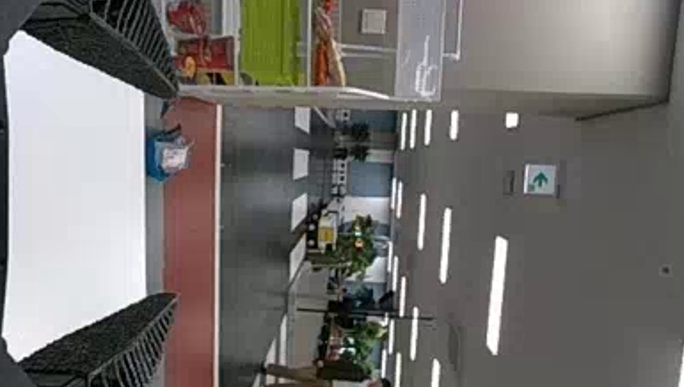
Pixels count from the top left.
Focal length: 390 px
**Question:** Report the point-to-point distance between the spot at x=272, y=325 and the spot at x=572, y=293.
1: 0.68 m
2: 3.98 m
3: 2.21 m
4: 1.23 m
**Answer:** 2

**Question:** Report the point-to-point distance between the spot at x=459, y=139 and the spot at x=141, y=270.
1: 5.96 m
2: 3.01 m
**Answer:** 1

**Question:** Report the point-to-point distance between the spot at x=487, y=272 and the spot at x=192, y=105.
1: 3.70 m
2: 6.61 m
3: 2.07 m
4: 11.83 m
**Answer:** 1

